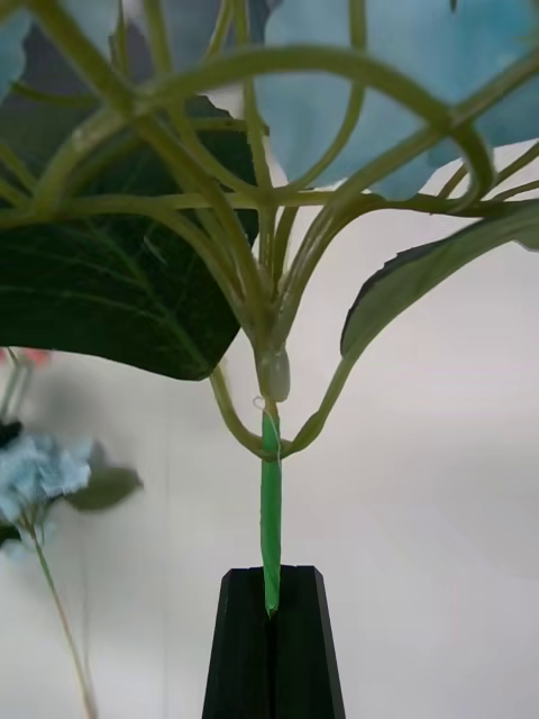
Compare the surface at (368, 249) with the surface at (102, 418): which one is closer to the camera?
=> The surface at (368, 249).
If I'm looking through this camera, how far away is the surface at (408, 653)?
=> ~358 millimeters.
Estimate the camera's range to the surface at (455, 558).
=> ~349 millimeters.
